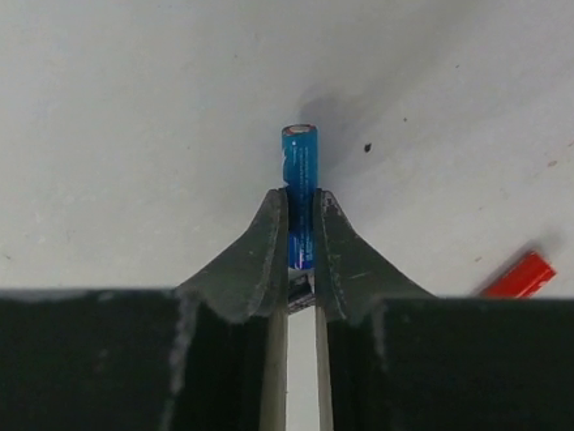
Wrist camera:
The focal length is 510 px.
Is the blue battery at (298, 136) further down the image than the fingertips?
no
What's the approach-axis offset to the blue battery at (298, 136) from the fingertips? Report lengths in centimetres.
0.8 cm
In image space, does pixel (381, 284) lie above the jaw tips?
no
